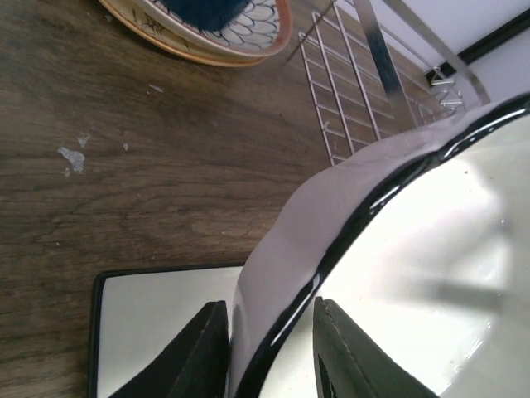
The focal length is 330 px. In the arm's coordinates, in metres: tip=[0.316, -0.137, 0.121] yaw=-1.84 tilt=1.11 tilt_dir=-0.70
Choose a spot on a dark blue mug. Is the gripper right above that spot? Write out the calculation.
Dark blue mug: pixel (203, 14)
Spot straight below the gripper: (151, 345)
Error right in the image ≈ -0.009 m, ignoring height (the point only appears right of the landing spot because of the viewpoint)
Error up in the image ≈ 0.233 m
Image right, in the arm's axes = (cos(yaw), sin(yaw)) = (cos(-1.84), sin(-1.84)) = (-0.266, -0.964)
Image up, in the arm's axes = (-sin(yaw), cos(yaw)) = (0.964, -0.266)
Move = error right × image right + error up × image up = -0.009 × (-0.266, -0.964) + 0.233 × (0.964, -0.266) = (0.227, -0.053) m
Goal = tip + move = (0.316, -0.137) + (0.227, -0.053) = (0.543, -0.190) m
Distance to move = √(0.227² + (-0.053)²) = 0.233 m
Lined up (within 0.02 m)? 0.233 ≥ 0.02, so no
